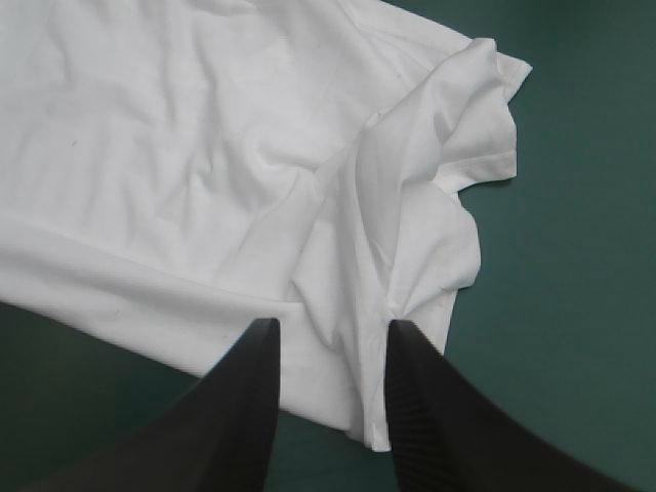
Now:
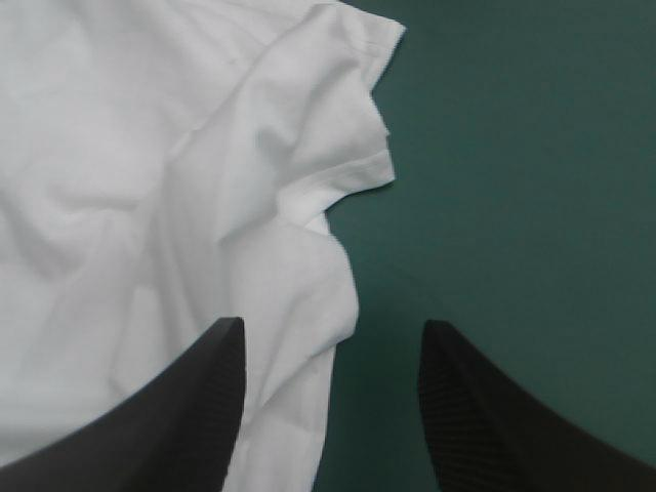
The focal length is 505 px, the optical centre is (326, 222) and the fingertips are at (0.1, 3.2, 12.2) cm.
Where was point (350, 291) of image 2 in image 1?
[475, 249]
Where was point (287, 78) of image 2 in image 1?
[457, 82]
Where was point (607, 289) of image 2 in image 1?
out of view
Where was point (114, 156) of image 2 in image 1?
[305, 131]
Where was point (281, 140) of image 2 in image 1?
[446, 126]
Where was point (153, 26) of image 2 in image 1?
[341, 44]
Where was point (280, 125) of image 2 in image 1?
[446, 115]
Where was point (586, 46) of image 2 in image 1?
out of view
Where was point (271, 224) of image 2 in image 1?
[427, 186]
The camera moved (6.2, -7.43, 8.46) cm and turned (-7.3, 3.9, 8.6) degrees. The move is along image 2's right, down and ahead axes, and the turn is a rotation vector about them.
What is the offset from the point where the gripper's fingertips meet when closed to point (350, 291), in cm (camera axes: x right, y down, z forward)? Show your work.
Match in image 1: (475, 249)
Lens distortion: small
With the camera's turn undone = (475, 249) rotated by (7.3, -3.9, -8.6) degrees = (436, 165)
Parallax in y = 165 − 291 = -126 px
Pixels from centre = 165 − 222 = -57 px
Depth = (focal length × move down − pixels from centre × move ahead) ÷ parallax = (505 × (-7.43) − (-57) × 8.46) ÷ (-126) = (-3752.15 − (-482.22)) ÷ (-126) = -3269.93 ÷ (-126) = 26.0 cm
Right of the camera = (x − centre x) × depth ÷ focal length = (350 − 326) × 26.0 ÷ 505 = 1.2 cm
Down from the camera = (y − centre y) × depth ÷ focal length = (291 − 222) × 26.0 ÷ 505 = 3.6 cm
From the fingertips = (right, down, depth) − fingertips = (1.2, 3.6, 26.0) − (0.1, 3.2, 12.2) = (1.1, 0.4, 13.8) cm
Between the fingers? no
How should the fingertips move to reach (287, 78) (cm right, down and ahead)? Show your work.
Match in image 1: (457, 82)
Lens distortion: small
With the camera's turn undone = (457, 82) rotated by (7.3, -3.9, -8.6) degrees = (398, -4)
Parallax in x = 398 − 287 = 111 px
Pixels from centre = 398 − 326 = 72 px
Depth = (focal length × move right − pixels from centre × move ahead) ÷ parallax = (505 × 6.2 − 72 × 8.46) ÷ 111 = (3131 − 609.12) ÷ 111 = 2521.88 ÷ 111 = 22.7 cm
Right of the camera = (x − centre x) × depth ÷ focal length = (287 − 326) × 22.7 ÷ 505 = -1.8 cm
Down from the camera = (y − centre y) × depth ÷ focal length = (78 − 222) × 22.7 ÷ 505 = -6.5 cm
From the fingertips = (right, down, depth) − fingertips = (-1.8, -6.5, 22.7) − (0.1, 3.2, 12.2) = (-1.9, -9.7, 10.5) cm
Between the fingers? no
